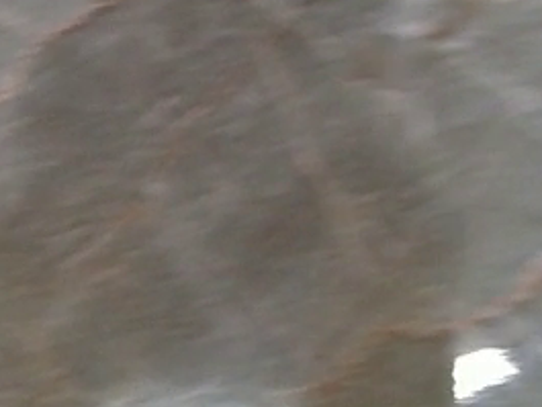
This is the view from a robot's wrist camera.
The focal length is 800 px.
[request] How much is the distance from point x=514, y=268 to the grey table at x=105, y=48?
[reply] 0.053 m
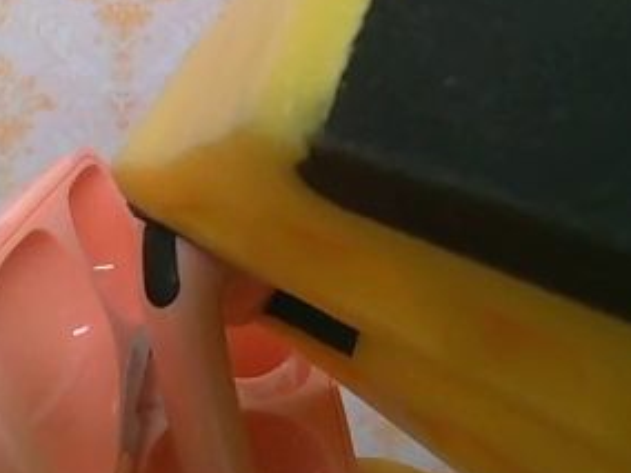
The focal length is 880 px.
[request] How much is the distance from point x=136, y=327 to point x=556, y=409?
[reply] 0.052 m
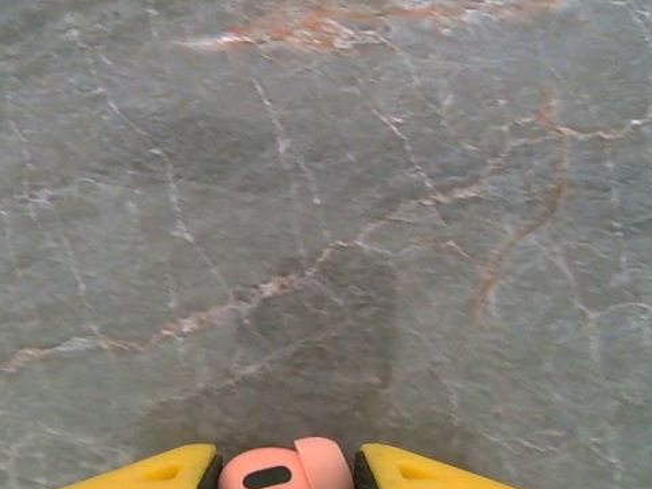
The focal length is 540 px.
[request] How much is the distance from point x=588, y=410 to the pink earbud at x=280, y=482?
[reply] 0.055 m
